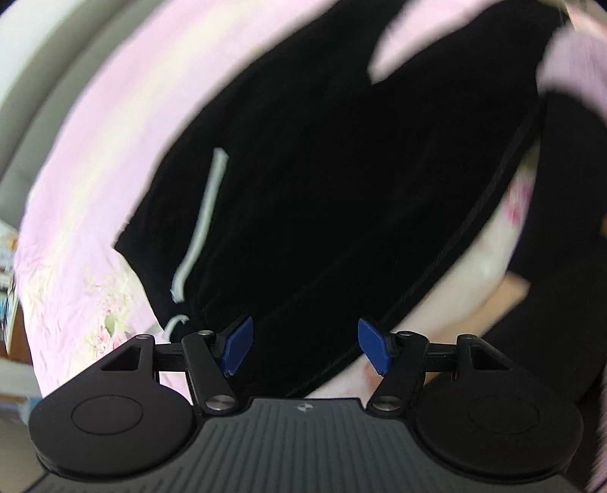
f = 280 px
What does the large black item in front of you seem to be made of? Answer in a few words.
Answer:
Soft black fabric
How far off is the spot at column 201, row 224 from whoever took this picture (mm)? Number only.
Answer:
338
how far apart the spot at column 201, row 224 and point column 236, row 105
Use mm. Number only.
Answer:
200
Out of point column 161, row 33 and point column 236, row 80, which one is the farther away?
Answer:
point column 161, row 33
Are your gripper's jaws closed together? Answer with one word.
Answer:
No
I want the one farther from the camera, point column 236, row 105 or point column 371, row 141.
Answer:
point column 236, row 105
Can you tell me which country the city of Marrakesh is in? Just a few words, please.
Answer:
Morocco
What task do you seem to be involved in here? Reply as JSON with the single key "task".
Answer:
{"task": "handling or folding clothing on a bed"}
